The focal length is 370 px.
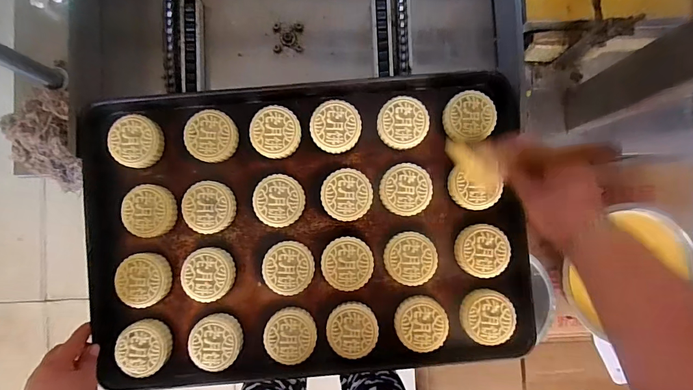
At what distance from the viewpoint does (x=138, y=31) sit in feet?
1.981

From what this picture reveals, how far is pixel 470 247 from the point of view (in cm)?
50.3

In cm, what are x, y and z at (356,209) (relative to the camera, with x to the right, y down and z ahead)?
(1.4, 2.0, 50.3)

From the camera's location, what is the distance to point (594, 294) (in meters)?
0.343

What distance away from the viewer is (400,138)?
50.8 centimetres

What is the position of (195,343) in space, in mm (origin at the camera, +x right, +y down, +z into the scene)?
(-202, 199, 489)

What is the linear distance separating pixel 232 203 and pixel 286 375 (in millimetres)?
256

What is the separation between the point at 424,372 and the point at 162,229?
1.698ft

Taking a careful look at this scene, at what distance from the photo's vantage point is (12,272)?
1.530 metres

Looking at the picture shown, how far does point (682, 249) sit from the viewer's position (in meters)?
0.576

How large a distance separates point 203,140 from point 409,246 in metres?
0.318

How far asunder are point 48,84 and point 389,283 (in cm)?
55.6

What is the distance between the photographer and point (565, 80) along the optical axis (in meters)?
0.562

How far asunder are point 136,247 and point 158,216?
57 mm

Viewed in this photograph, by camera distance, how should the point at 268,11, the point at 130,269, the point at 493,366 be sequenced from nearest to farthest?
1. the point at 130,269
2. the point at 268,11
3. the point at 493,366

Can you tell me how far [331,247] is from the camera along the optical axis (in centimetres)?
50.0

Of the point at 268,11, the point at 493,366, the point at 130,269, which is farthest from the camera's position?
the point at 493,366

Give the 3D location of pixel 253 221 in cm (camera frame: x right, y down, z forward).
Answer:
(-13.3, 3.8, 52.5)

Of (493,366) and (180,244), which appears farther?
(493,366)

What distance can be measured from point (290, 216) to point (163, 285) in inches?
7.83

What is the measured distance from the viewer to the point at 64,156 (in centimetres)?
52.7

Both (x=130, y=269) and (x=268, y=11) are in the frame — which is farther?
(x=268, y=11)

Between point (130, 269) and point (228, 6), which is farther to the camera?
point (228, 6)
